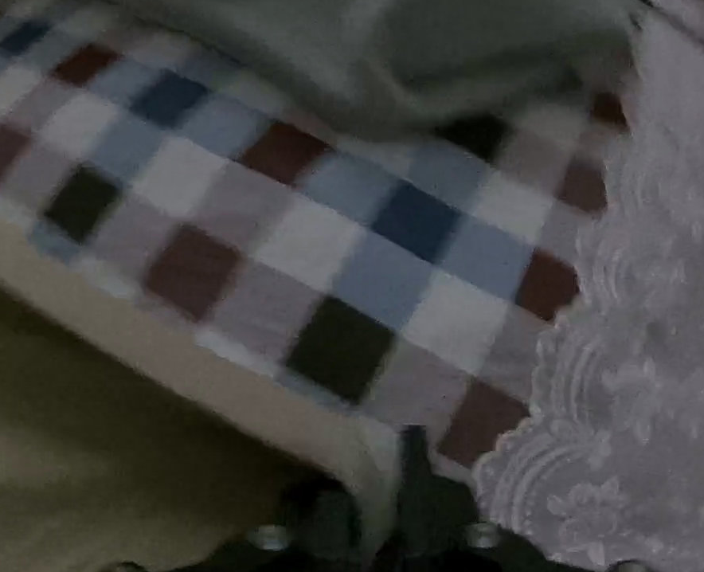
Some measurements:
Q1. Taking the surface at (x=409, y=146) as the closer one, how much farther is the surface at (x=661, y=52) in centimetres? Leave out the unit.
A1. 5.1

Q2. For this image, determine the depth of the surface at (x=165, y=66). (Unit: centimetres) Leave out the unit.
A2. 17.0

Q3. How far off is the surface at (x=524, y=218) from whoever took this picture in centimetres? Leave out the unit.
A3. 16.0

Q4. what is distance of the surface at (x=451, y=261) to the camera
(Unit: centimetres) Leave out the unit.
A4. 15.1

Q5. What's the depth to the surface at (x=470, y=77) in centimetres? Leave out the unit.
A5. 16.7

